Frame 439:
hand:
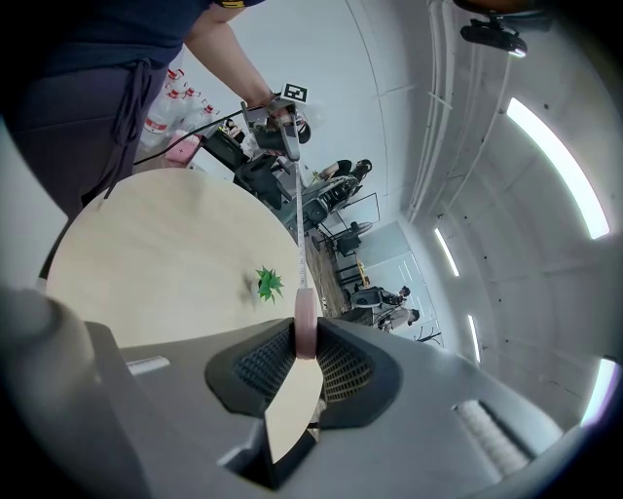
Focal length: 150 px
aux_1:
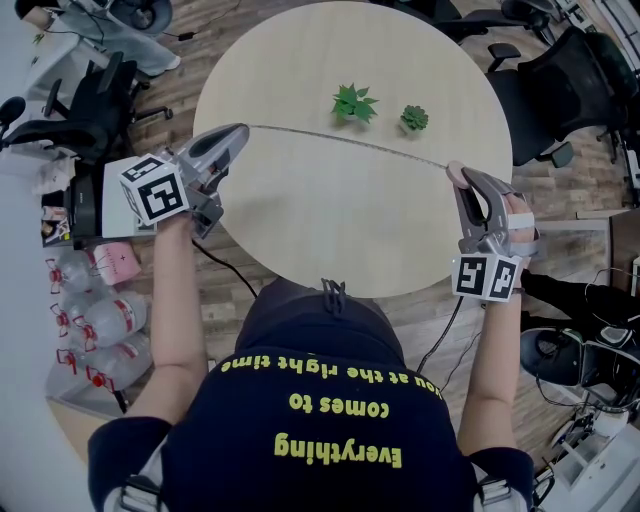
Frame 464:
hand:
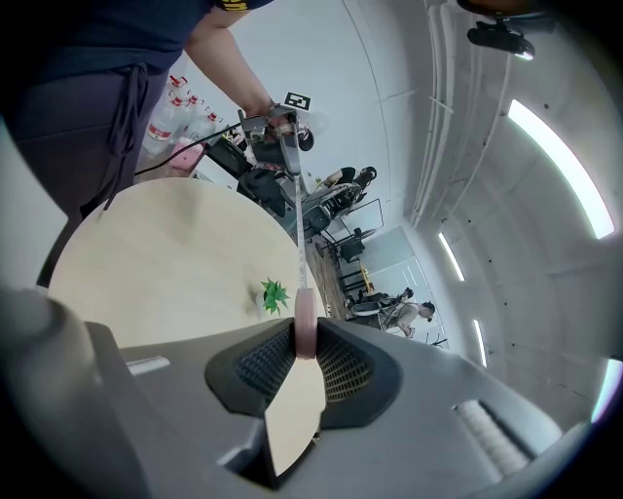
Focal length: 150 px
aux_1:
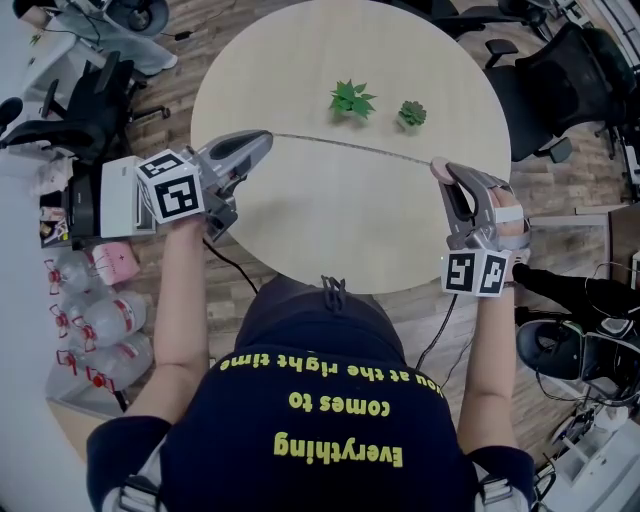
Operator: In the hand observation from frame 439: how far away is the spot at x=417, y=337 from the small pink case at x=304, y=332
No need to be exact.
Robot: ~5.1 m.
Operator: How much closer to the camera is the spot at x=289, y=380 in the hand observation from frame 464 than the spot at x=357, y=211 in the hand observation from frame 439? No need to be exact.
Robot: 2.9 m.
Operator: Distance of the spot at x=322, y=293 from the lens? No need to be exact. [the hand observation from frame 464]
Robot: ~2.8 m.
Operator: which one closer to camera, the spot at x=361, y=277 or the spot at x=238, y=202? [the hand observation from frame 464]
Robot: The spot at x=238, y=202.
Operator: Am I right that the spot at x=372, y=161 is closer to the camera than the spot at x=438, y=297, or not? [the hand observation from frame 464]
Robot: Yes.
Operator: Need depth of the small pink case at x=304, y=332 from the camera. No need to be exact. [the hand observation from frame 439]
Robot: ~0.1 m.
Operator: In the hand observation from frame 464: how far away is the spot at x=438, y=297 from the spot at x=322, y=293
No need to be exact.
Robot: ~3.4 m.
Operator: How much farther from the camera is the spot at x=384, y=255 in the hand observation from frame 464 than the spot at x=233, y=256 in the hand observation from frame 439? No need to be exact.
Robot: 3.9 m.
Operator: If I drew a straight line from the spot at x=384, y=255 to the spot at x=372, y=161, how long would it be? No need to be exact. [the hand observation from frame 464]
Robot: ~3.0 m.
